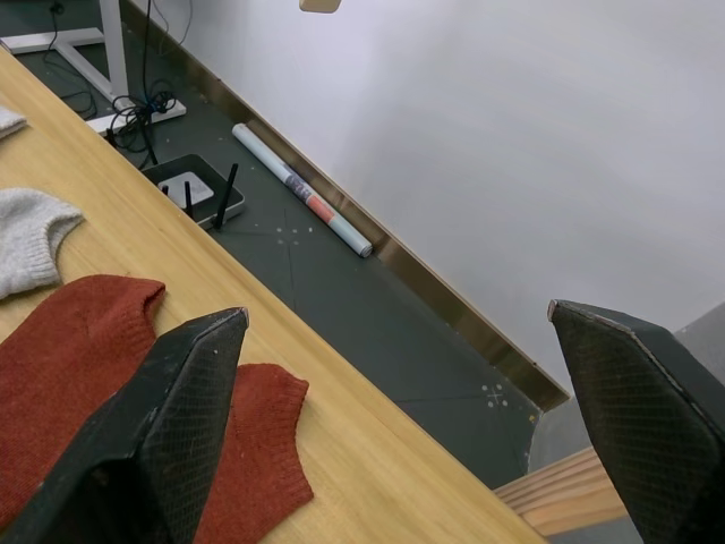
### From the camera's point of view, how much farther is the spot at pixel (2, 193) than the spot at pixel (648, 502) (millimetres)? A rough figure will do.
263mm.

### How far back from the lens is the spot at pixel (42, 109) (millimetres)? A rough figure will do.
407mm.

### Is the spot at pixel (254, 380) at less than 400mm from the camera?
Yes.

### In terms of distance from the camera, does the spot at pixel (332, 358) exceed the spot at pixel (624, 389)?
Yes.

### how far the spot at pixel (2, 193) from the spot at pixel (42, 109)
Use millimetres. A rough figure will do.
120mm.

### Please tell me the depth of the spot at pixel (193, 472) as seen from the camera. Use millimetres. A rough figure will do.
72mm.

